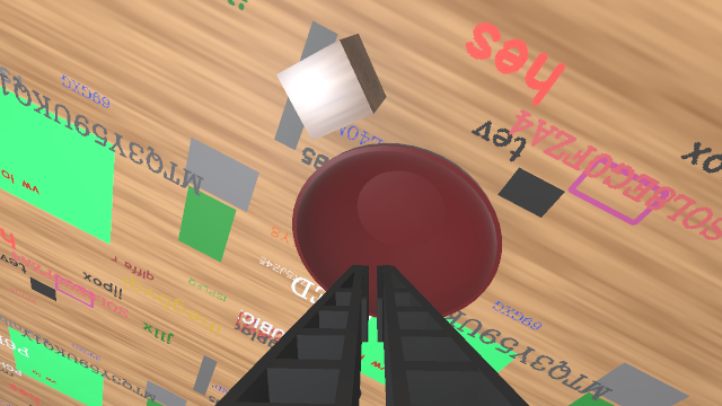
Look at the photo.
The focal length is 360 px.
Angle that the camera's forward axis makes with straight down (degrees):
32
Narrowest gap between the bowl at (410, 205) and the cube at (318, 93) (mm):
9
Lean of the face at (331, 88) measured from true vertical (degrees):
90
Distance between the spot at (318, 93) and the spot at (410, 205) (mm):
74
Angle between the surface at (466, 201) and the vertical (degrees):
42
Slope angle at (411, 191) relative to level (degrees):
0
